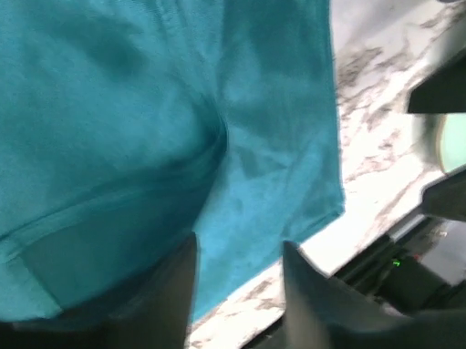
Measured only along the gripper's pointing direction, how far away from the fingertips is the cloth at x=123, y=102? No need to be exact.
5 cm
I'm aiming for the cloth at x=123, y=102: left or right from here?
left
